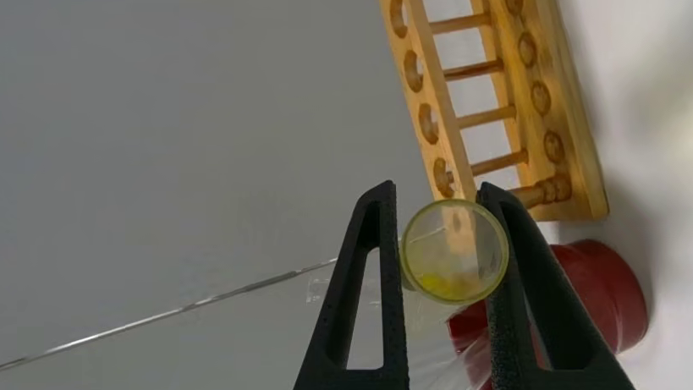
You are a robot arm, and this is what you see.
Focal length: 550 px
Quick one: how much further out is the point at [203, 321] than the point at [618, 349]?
about 16.8 cm
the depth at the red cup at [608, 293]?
about 28.5 cm
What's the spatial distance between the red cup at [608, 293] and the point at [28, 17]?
about 45.1 cm
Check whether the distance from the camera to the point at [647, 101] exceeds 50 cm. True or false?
false
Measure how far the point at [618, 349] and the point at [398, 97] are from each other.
about 30.3 cm
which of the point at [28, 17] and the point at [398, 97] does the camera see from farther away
the point at [398, 97]
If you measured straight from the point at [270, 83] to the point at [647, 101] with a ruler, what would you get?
about 31.4 cm
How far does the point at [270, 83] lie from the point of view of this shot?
about 48.4 cm
